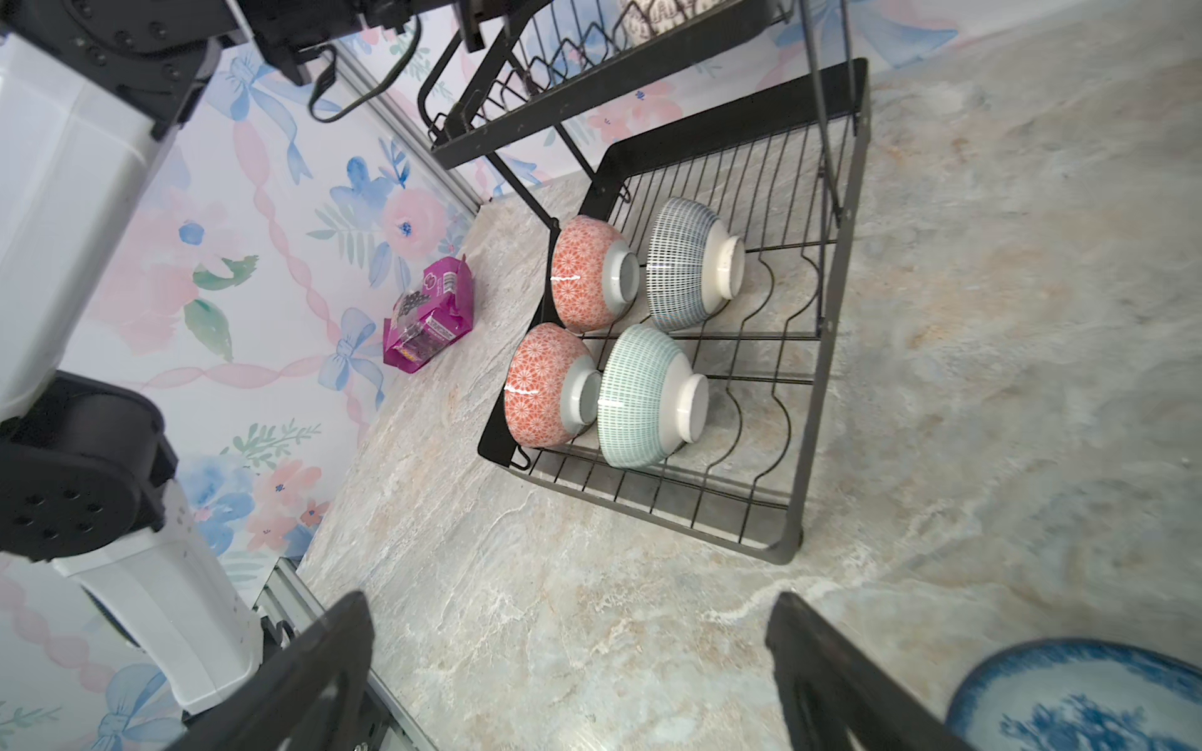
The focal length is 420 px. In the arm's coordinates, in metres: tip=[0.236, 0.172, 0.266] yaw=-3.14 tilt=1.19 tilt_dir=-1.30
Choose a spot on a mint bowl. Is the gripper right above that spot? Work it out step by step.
Mint bowl: at (643, 397)
Going straight down, the gripper lands at: (801, 680)
Gap right in the picture: about -0.042 m
Gap up in the picture: about 0.155 m
Picture right, in the arm's axes = (cos(yaw), sin(yaw)) = (cos(-3.14), sin(-3.14)) = (-1.000, -0.002)
Picture up, in the arm's axes = (-sin(yaw), cos(yaw)) = (0.002, -1.000)
Move = gap right * picture right + gap up * picture up = -0.042 * (-1.000, -0.002) + 0.155 * (0.002, -1.000) = (0.042, -0.155) m
Goal = tip + move = (0.236, 0.172) + (0.042, -0.155) = (0.278, 0.017) m
Length of the move = sqrt(0.042^2 + (-0.155)^2) = 0.161 m
Lined up (within 0.02 m)? 0.161 >= 0.02, so no
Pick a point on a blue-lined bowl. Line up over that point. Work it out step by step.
Blue-lined bowl: at (688, 260)
Going straight down, the gripper lands at: (801, 680)
Gap right in the picture: about 0.009 m, ignoring height (the point only appears left of the landing spot because of the viewpoint)
Gap up in the picture: about 0.263 m
Picture right, in the arm's axes = (cos(yaw), sin(yaw)) = (cos(-3.14), sin(-3.14)) = (-1.000, -0.002)
Picture up, in the arm's axes = (-sin(yaw), cos(yaw)) = (0.002, -1.000)
Move = gap right * picture right + gap up * picture up = 0.009 * (-1.000, -0.002) + 0.263 * (0.002, -1.000) = (-0.008, -0.263) m
Goal = tip + move = (0.236, 0.172) + (-0.008, -0.263) = (0.228, -0.091) m
Length of the move = sqrt((-0.008)^2 + (-0.263)^2) = 0.263 m
Lined up before the move (within 0.02 m)? 0.263 >= 0.02, so no
